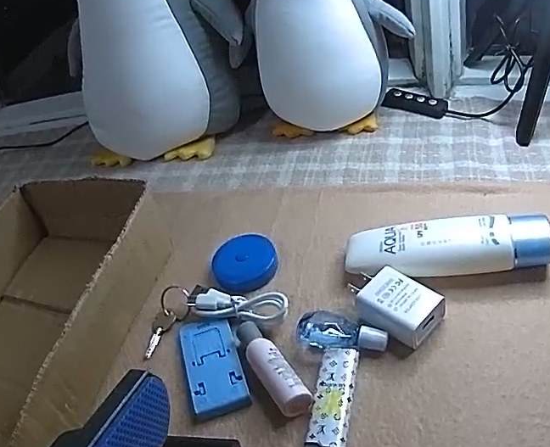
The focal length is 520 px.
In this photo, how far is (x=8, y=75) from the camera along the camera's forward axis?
72.4 cm

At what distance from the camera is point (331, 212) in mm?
425

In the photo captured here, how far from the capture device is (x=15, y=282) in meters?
0.444

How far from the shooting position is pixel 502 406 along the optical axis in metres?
0.266

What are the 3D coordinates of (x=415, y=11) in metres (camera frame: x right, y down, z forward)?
(0.135, -0.216, 0.487)

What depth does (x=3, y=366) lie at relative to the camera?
1.231 ft

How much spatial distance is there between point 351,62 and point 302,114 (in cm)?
7.1

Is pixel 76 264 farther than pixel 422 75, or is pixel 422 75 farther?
pixel 422 75

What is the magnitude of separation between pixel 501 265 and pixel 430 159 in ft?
0.509

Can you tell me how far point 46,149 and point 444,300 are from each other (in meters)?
0.556

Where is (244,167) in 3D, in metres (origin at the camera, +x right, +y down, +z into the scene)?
(-0.030, -0.053, 0.505)

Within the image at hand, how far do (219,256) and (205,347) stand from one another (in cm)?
7.8

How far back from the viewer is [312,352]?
329 millimetres

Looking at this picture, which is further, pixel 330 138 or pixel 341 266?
pixel 330 138

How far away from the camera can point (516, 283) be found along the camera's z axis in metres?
0.328

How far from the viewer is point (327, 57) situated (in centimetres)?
45.2

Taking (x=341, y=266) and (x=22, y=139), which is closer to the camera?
(x=341, y=266)

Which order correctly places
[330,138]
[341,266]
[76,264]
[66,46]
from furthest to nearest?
[66,46], [330,138], [76,264], [341,266]

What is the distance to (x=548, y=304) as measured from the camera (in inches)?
12.13

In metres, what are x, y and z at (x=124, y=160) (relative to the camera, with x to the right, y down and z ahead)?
(-0.168, -0.068, 0.561)

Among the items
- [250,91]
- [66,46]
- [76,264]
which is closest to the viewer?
[76,264]

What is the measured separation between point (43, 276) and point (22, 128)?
0.382m

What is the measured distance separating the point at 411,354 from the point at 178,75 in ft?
1.113
